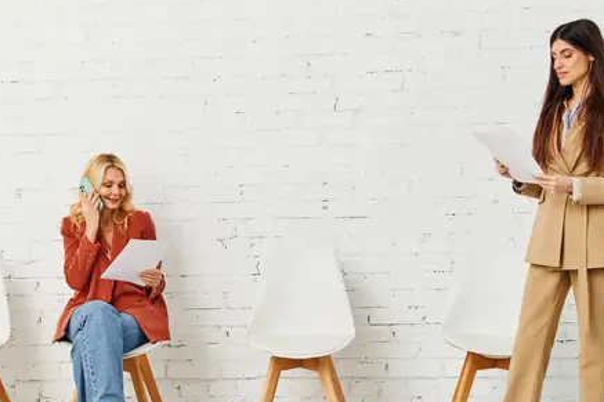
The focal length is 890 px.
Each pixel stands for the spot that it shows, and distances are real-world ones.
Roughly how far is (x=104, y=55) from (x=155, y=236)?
0.84m

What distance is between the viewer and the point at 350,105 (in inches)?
152

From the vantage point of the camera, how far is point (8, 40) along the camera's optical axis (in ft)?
12.7

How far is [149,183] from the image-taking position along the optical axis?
12.7 feet

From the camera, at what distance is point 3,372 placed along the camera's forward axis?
389 centimetres

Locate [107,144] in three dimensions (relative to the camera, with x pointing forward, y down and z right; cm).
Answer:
(389, -25, -85)

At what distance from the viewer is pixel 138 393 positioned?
11.1 ft

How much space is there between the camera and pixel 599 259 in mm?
2801

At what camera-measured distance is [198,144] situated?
3879 millimetres

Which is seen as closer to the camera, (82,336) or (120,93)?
(82,336)

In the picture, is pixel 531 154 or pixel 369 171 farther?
pixel 369 171

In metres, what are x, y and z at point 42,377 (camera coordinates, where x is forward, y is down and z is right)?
(3.89, 0.78, -1.15)

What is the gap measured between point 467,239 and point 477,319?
0.41 m

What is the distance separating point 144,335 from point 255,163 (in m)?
0.93

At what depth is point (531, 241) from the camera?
2931 mm

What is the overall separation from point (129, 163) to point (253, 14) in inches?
33.2

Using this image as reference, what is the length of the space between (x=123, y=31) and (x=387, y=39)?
114 centimetres

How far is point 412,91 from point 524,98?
473 millimetres

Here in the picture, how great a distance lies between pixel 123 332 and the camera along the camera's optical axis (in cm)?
331

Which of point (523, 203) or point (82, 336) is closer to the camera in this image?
point (82, 336)

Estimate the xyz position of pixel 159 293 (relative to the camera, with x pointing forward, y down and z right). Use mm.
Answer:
(3500, 366, -563)
